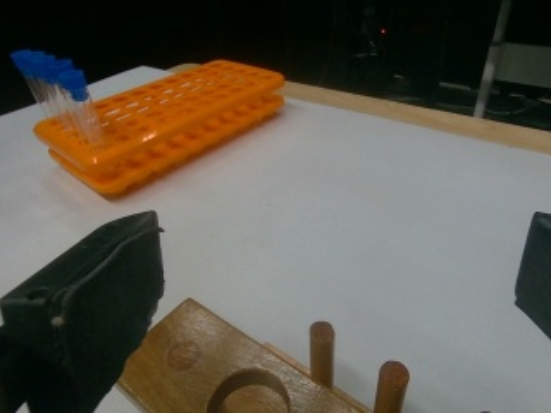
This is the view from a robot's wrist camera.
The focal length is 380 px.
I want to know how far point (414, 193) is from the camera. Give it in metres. approx. 0.315 metres
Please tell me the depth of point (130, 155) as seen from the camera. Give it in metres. approx. 0.334 metres
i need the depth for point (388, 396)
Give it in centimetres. approx. 12.1 centimetres
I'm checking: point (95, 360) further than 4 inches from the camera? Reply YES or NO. NO
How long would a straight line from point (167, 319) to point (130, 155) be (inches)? approx. 9.2 inches
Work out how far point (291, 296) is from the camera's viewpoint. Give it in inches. approx. 9.5 inches
